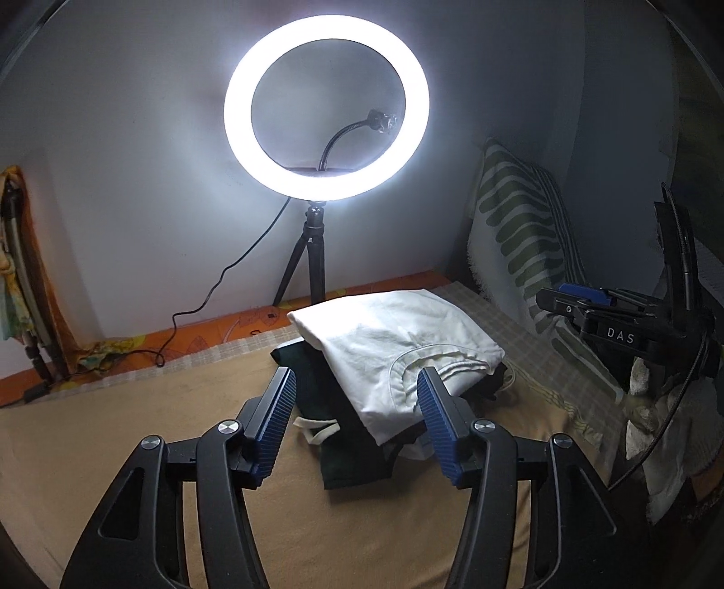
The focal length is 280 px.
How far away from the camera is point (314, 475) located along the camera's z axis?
0.249 meters

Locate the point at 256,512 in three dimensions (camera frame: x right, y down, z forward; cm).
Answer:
(-10.0, 21.0, 20.0)

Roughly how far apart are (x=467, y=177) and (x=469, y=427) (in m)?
0.714

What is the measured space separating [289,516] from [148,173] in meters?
0.437

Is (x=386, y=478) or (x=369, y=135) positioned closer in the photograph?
(x=386, y=478)

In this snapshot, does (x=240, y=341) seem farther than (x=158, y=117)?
Yes

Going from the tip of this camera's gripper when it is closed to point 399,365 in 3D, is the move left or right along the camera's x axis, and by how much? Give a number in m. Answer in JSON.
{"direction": "right", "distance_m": 0.046}

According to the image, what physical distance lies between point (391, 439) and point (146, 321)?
412mm

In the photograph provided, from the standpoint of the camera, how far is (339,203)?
46.9 centimetres

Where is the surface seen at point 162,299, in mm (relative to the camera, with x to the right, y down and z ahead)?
(-312, -2, 361)

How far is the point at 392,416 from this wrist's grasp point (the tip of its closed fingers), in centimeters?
12.8

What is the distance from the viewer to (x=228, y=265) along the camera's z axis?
40.7cm

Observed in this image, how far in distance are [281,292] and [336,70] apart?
37.9 cm

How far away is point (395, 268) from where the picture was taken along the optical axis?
0.660 metres

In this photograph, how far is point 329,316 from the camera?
32.0cm

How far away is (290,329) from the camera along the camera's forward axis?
1.440ft

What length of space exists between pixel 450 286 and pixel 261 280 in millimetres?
459

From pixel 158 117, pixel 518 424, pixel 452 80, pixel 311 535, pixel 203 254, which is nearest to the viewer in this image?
pixel 311 535

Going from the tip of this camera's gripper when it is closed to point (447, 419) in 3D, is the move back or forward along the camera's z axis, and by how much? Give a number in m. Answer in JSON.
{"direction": "back", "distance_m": 0.056}

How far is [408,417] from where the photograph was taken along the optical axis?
24.5 centimetres

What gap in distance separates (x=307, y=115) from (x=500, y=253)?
0.567 m

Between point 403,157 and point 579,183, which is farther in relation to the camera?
point 579,183

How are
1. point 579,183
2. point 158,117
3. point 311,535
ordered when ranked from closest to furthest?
point 311,535, point 158,117, point 579,183

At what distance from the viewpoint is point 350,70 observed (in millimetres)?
286

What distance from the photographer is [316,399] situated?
11.33 inches

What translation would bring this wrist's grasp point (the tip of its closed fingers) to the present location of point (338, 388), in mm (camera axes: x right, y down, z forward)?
(-20, 57, 146)

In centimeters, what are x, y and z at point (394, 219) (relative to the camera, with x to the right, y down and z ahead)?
(7.8, -17.1, 56.7)
